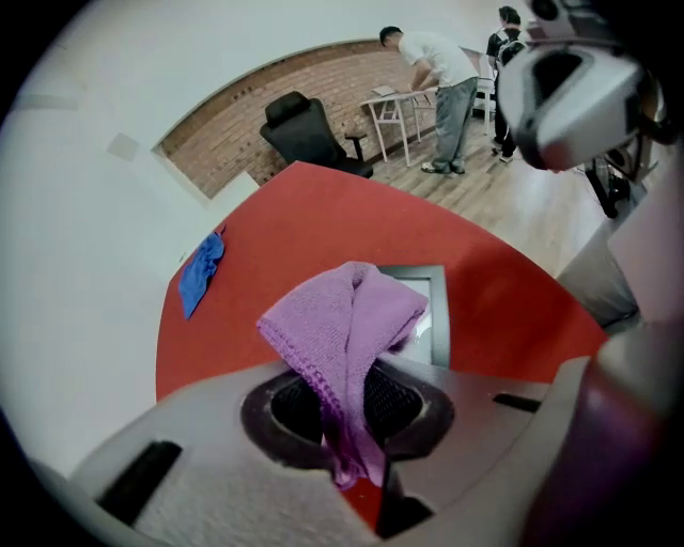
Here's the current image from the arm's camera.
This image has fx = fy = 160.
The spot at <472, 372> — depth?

10.3 cm.

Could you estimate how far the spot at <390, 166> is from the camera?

176.6 cm.

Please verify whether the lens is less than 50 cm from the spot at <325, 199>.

Yes.

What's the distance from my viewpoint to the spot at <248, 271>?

29.0 cm.

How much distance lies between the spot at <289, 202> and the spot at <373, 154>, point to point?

207.8 cm.

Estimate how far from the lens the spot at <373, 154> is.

183.5 cm.

